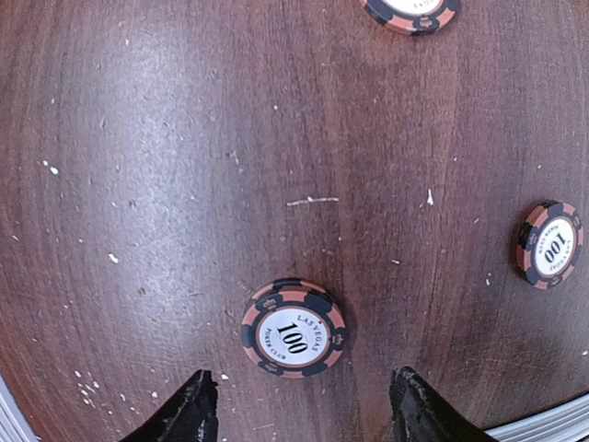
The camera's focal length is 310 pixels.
(1) Need depth of the spot at (149, 283) from the camera.
Solution: 12.0 cm
(2) Say the depth of the spot at (329, 312).
Solution: 11.0 cm
(3) Which has more distance from the camera: the spot at (338, 388) or the spot at (496, 165)?
Solution: The spot at (338, 388)
(4) Along the viewing direction, how far away is the spot at (298, 274)?
Solution: 11.7 cm
